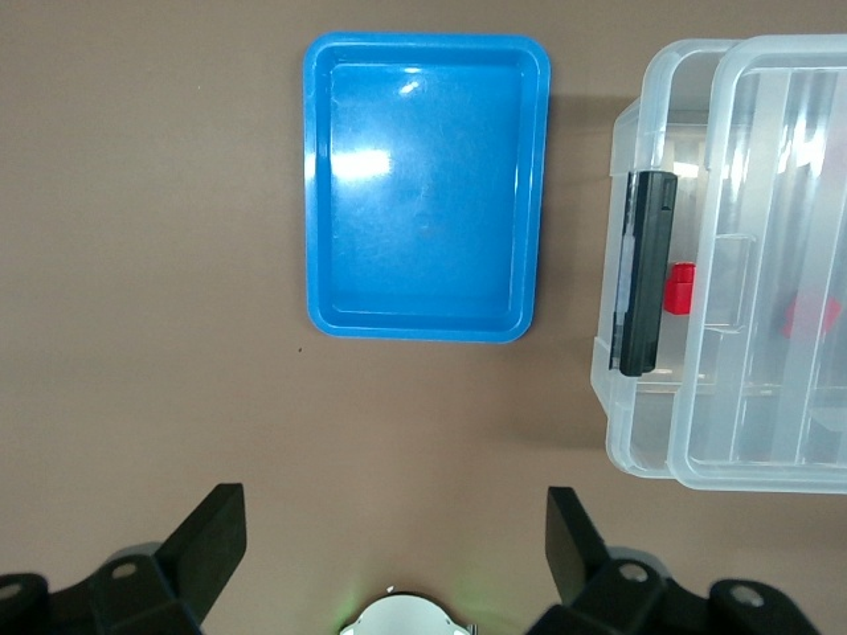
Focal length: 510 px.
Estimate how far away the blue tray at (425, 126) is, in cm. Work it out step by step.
Real size ≈ 32.9 cm
Edges: (421, 339), (427, 35)
Size in the image = √((427 − 421)² + (339 − 35)²) = 304 px
Distance from the camera = focal length × real size / size in the image = 510 × 32.9 / 304 = 55.2 cm
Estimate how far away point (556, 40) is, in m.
0.552
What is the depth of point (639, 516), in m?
0.681
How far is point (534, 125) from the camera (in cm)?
54.9
